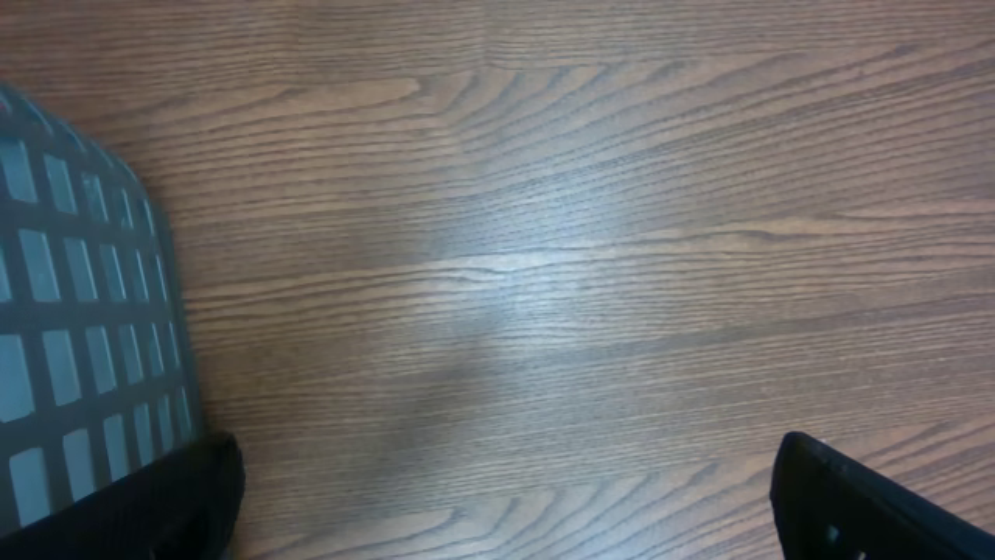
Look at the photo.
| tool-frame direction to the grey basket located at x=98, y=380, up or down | Down. |
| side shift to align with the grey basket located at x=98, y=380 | Left 158 millimeters. |
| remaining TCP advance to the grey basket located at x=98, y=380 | 89 millimeters. |
